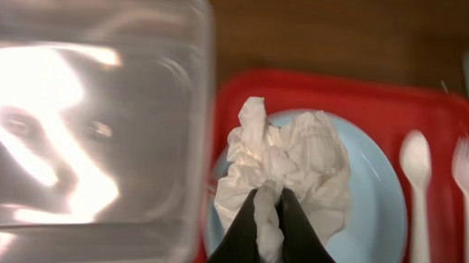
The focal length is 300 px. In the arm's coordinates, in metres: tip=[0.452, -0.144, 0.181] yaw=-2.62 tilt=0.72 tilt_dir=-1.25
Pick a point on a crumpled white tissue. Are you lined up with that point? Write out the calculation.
Crumpled white tissue: at (283, 158)
Spot straight below the gripper: (238, 184)
Offset right in the image: about 0.005 m
Offset up in the image: about 0.015 m
Image right, in the arm's axes = (cos(yaw), sin(yaw)) = (cos(-2.62), sin(-2.62)) = (-0.867, -0.498)
Image up, in the arm's axes = (-sin(yaw), cos(yaw)) = (0.498, -0.867)
Move = offset right * image right + offset up * image up = 0.005 * (-0.867, -0.498) + 0.015 * (0.498, -0.867) = (0.003, -0.015) m
Target = tip + move = (0.452, -0.144) + (0.003, -0.015) = (0.455, -0.159) m
Length of the move = sqrt(0.003^2 + (-0.015)^2) = 0.015 m
Lined up (within 0.02 m)? 0.015 < 0.02, so yes
